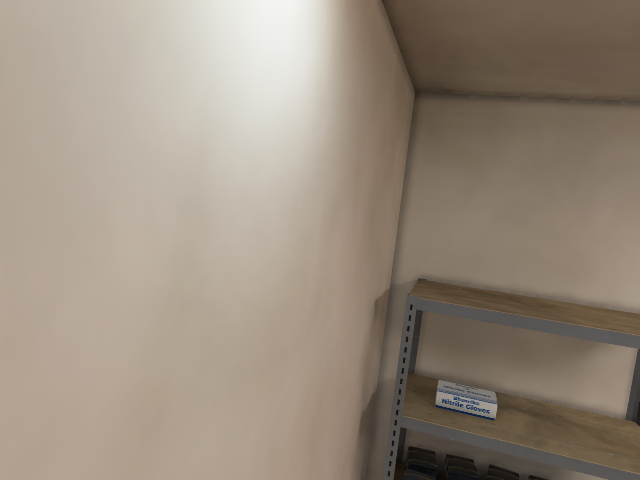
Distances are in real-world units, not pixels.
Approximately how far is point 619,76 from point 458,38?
0.599 m

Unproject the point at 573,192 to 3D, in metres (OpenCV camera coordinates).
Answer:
(1.009, -0.189, 1.794)

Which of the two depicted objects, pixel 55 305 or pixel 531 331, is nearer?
pixel 55 305

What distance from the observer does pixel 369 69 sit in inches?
43.32

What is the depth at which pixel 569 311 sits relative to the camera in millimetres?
1620

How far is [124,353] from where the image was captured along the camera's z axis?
1.271 feet

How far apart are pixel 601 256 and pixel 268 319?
160.9 centimetres

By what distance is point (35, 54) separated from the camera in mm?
274

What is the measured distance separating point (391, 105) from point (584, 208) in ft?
3.065

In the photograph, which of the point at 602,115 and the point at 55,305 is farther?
the point at 602,115

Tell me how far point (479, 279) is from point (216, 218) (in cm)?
163.1

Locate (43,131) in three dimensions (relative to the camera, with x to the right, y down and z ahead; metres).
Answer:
(-0.175, -0.069, 0.286)

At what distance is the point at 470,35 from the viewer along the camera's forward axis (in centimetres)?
127.9

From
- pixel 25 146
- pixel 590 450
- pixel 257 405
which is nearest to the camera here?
pixel 25 146

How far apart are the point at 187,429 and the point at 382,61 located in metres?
1.058

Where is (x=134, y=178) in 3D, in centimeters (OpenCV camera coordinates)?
(-15.2, -5.0, 37.0)

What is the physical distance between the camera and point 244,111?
1.745ft

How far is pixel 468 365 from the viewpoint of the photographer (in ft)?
6.385

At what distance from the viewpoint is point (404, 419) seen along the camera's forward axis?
1.585m

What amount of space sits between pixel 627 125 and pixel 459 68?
72.7cm

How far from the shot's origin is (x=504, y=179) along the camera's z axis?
1.867 metres

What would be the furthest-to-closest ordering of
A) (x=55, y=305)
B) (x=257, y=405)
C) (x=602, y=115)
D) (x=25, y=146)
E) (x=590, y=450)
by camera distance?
1. (x=602, y=115)
2. (x=590, y=450)
3. (x=257, y=405)
4. (x=55, y=305)
5. (x=25, y=146)

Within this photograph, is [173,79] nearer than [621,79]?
Yes
